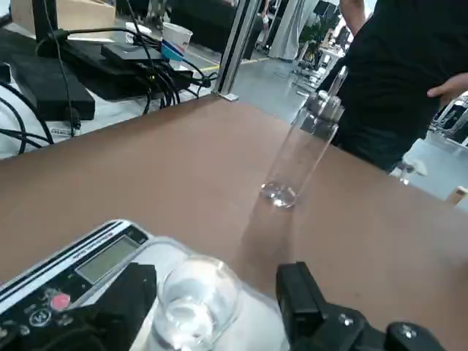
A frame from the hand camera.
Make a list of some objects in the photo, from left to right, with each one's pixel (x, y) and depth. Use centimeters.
digital kitchen scale: [78, 274], 22.8 cm
white paper cup: [175, 40], 65.4 cm
clear glass bottle: [314, 126], 37.2 cm

